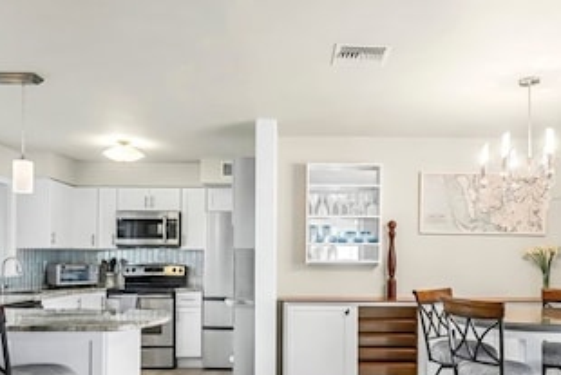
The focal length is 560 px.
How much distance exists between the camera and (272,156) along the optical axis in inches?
187

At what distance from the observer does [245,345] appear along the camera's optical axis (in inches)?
186

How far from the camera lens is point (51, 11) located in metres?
2.81

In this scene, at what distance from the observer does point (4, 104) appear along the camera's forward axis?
14.6 feet

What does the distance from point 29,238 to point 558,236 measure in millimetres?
5515

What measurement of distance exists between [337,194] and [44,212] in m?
3.27

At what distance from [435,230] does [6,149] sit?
14.7ft

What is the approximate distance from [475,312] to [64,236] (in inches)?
202

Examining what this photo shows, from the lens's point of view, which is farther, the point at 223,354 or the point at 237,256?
the point at 223,354

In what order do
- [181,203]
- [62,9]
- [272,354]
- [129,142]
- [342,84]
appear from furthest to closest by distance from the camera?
1. [181,203]
2. [129,142]
3. [272,354]
4. [342,84]
5. [62,9]

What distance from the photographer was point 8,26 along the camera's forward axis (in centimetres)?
298

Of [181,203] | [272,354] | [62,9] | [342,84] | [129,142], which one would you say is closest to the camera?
[62,9]

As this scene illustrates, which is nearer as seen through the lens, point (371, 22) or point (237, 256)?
point (371, 22)

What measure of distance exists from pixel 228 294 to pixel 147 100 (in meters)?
2.68

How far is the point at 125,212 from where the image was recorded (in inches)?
267

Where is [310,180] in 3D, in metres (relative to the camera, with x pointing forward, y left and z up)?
(5.51, -0.30, 0.05)

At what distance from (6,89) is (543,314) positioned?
392cm

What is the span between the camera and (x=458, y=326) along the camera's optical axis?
3.36 meters

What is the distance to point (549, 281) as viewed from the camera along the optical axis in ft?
17.2

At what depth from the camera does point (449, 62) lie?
3335 mm

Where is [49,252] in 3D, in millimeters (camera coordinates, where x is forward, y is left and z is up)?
(6862, 2779, -816)

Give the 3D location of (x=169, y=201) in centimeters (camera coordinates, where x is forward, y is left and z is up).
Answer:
(677, 132, -20)

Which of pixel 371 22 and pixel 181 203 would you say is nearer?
pixel 371 22
